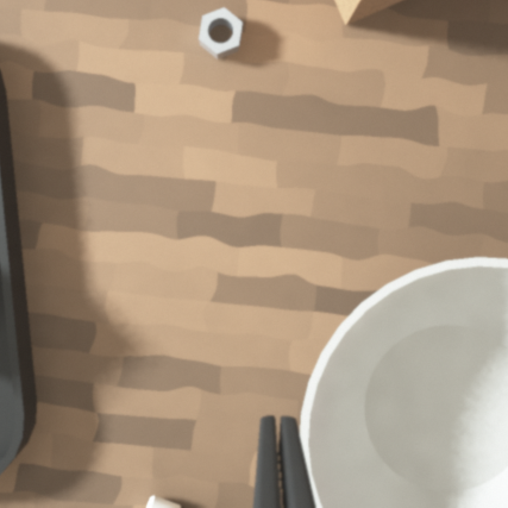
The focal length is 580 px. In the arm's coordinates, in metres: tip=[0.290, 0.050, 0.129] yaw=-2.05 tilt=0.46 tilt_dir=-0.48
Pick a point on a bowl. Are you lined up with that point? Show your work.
Bowl: pixel (483, 397)
Spot straight below the gripper: (258, 330)
Offset right in the image ≈ 0.092 m
Offset up in the image ≈ -0.025 m
Image right, in the arm's axes = (cos(yaw), sin(yaw)) = (cos(-2.05), sin(-2.05)) = (-0.461, -0.887)
Image up, in the arm's axes = (-sin(yaw), cos(yaw)) = (0.887, -0.461)
Move = offset right × image right + offset up × image up = 0.092 × (-0.461, -0.887) + (-0.025) × (0.887, -0.461) = (-0.065, -0.070) m
Target = tip + move = (0.290, 0.050) + (-0.065, -0.070) = (0.225, -0.020) m
Length of the move = √((-0.065)² + (-0.070)²) = 0.096 m
Lined up (within 0.02 m)? 0.096 ≥ 0.02, so no
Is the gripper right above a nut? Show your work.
Nut: pixel (215, 20)
Spot straight below the gripper: (258, 330)
Offset right in the image ≈ -0.020 m
Offset up in the image ≈ 0.125 m
Image right, in the arm's axes = (cos(yaw), sin(yaw)) = (cos(-2.05), sin(-2.05)) = (-0.461, -0.887)
Image up, in the arm's axes = (-sin(yaw), cos(yaw)) = (0.887, -0.461)
Move = offset right × image right + offset up × image up = -0.020 × (-0.461, -0.887) + 0.125 × (0.887, -0.461) = (0.120, -0.040) m
Target = tip + move = (0.290, 0.050) + (0.120, -0.040) = (0.410, 0.010) m
Length of the move = √(0.120² + (-0.040)²) = 0.126 m
Lined up (within 0.02 m)? 0.126 ≥ 0.02, so no
